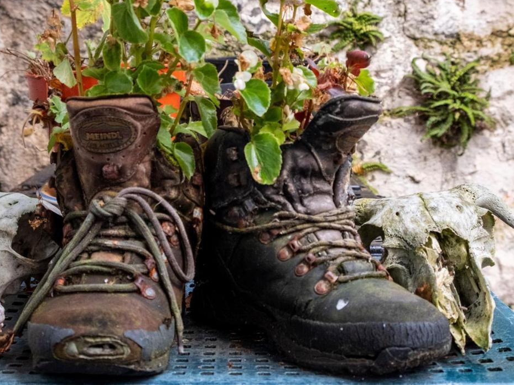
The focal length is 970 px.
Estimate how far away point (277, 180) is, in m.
0.78
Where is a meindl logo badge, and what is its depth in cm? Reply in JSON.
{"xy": [105, 135], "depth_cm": 74.5}
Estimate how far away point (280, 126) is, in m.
0.78
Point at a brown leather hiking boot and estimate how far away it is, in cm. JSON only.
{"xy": [115, 245], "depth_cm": 74.1}
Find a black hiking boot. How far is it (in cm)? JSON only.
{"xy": [307, 256], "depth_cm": 74.5}
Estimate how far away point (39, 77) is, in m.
0.95
